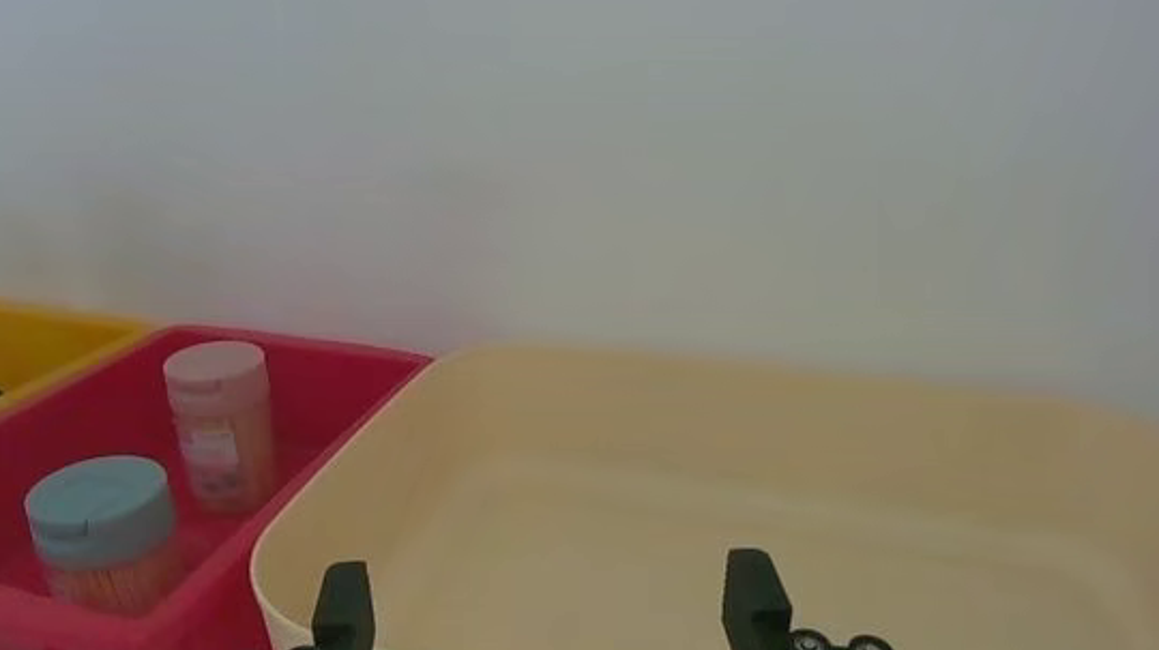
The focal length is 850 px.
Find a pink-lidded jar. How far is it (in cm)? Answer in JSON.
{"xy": [217, 378], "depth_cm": 41.3}
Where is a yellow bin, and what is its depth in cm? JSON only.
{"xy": [26, 346], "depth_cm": 54.2}
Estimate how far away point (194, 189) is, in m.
0.499
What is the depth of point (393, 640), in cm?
36.9
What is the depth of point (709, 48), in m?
0.389
